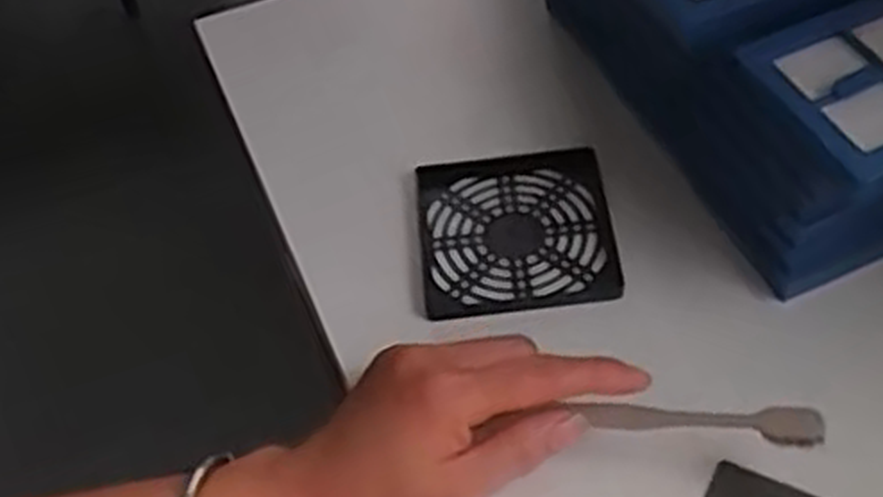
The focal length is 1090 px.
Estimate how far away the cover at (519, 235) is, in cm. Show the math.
Endpoints: (418, 245), (612, 222)
Actual span ≈ 10.0 cm
Span in the image = √((612 − 418)² + (245 − 222)²) = 195 px
Depth = focal length × actual span / span in the image = 1090 × 10.0 / 195 = 55.9 cm
